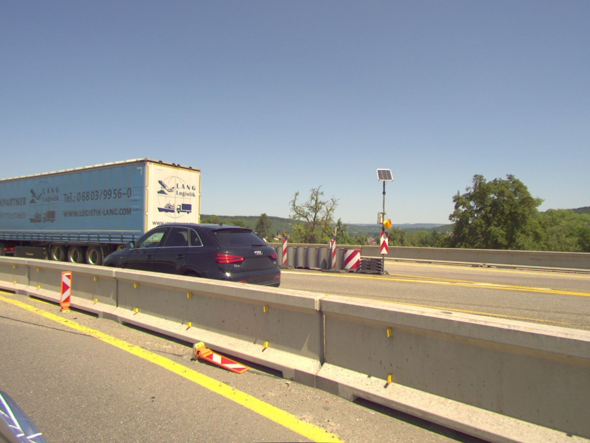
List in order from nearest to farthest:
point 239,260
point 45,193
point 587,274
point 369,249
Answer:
point 239,260 < point 587,274 < point 45,193 < point 369,249

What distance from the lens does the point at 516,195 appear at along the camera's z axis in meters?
48.8

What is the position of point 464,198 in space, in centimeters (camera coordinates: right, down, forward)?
(2370, -312, 5135)

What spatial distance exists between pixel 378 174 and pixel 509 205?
42.8 m

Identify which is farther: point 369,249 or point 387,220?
point 369,249

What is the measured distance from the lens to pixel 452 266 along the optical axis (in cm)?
1744

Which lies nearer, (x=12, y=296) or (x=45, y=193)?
(x=12, y=296)

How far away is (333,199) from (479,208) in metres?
22.2

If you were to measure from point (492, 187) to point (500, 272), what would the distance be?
3917cm

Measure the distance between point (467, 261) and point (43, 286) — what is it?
1700 centimetres

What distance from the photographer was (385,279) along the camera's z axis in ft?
36.9

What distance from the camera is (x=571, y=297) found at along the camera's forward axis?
323 inches

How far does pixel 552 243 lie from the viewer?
49291 mm

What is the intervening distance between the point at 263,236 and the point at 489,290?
6.07 metres

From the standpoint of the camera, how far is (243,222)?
6.88 meters

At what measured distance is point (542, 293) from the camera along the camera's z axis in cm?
844

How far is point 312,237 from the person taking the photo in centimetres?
5672

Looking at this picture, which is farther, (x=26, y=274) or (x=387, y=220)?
(x=387, y=220)

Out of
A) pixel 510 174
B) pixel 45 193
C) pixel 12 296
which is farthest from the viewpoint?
pixel 510 174

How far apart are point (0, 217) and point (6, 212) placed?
70 cm

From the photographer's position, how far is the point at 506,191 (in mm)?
48078

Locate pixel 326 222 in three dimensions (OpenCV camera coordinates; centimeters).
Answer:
(474, 16, 5601)

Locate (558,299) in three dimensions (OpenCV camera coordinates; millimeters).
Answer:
(5598, 1609, 7806)
